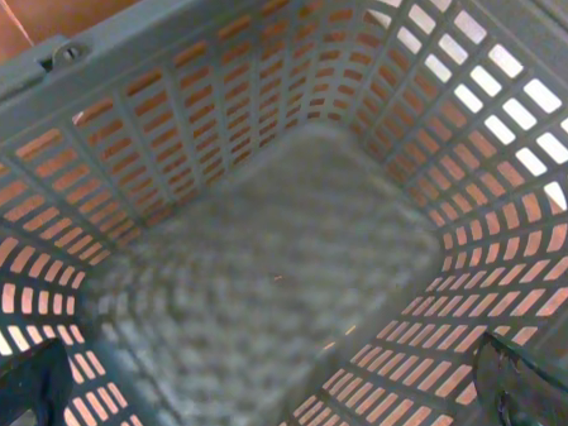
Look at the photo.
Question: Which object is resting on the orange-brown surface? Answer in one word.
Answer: Basket

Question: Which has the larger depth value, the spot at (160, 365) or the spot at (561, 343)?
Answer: the spot at (160, 365)

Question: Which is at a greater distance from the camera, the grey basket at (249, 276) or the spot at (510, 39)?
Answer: the grey basket at (249, 276)

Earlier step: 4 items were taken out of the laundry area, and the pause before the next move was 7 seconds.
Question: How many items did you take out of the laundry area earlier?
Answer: I took out 4 items earlier.

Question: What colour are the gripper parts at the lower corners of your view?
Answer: Black

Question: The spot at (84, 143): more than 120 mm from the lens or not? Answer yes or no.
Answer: yes

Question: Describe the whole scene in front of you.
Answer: I am looking down into a grey plastic basket with slotted sides, and it looks empty apart from a few tiny specks or bright spots at the bottom. An orange-brown surface shows through the slots, with bright white areas on the upper right. Dark gripper parts are visible at the lower left and lower right corners.

